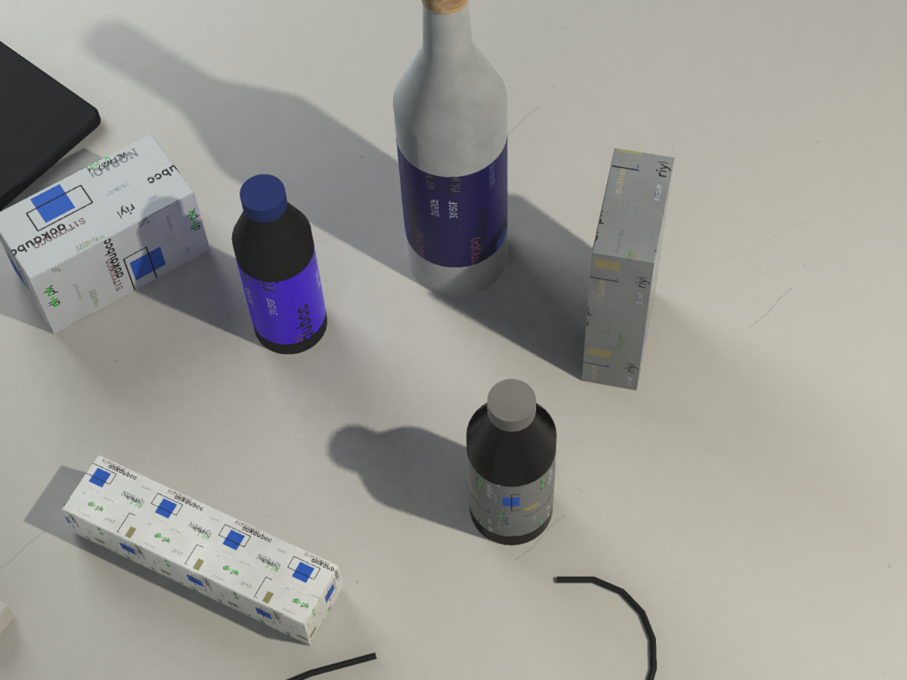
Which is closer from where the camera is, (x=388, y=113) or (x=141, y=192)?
(x=141, y=192)

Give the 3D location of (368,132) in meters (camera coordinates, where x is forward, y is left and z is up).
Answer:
(1.314, 0.068, 0.165)

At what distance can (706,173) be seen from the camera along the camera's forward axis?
4.212 feet

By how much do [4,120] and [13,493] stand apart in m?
0.33

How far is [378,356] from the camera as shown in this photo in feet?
3.96

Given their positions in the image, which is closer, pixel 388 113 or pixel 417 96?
pixel 417 96

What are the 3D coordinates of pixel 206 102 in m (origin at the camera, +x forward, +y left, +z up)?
(1.334, 0.200, 0.192)

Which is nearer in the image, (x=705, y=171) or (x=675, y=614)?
(x=675, y=614)

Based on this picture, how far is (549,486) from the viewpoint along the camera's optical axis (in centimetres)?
107.8

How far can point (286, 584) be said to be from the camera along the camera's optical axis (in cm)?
107.6

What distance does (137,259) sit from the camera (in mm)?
1216

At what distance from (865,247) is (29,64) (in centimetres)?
68.1

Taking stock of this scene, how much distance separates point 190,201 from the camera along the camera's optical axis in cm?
120.1

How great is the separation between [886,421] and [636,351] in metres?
0.19

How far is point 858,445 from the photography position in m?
1.16

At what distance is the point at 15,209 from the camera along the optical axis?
119.2cm

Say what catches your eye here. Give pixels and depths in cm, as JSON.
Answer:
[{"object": "box", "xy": [626, 267], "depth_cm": 105.5}]

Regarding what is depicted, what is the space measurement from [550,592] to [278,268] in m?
0.28
